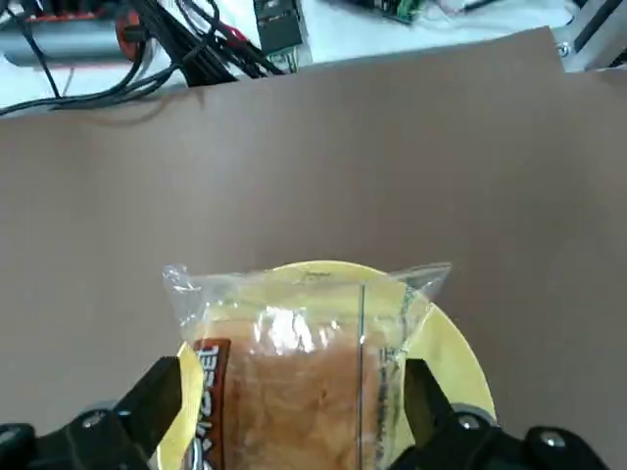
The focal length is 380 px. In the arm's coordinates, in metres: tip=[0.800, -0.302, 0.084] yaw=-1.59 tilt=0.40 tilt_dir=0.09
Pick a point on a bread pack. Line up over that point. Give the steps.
Bread pack: pixel (293, 382)
Where the gripper would land: (295, 363)
Offset right in the picture ≈ 0.000 m
Offset up in the picture ≈ -0.007 m
Picture right, in the arm's axes = (cos(yaw), sin(yaw)) = (cos(-1.59), sin(-1.59)) = (-0.019, -1.000)
Picture up, in the arm's axes = (-sin(yaw), cos(yaw)) = (1.000, -0.019)
Move = offset right × picture right + offset up × picture up = 0.000 × (-0.019, -1.000) + (-0.007) × (1.000, -0.019) = (-0.007, 0.000) m
New position = tip + move = (0.800, -0.302) + (-0.007, 0.000) = (0.793, -0.302) m
Distance to move = √((-0.007)² + 0.000²) = 0.007 m
Lined up before the move (within 0.02 m)? 0.007 < 0.02, so yes
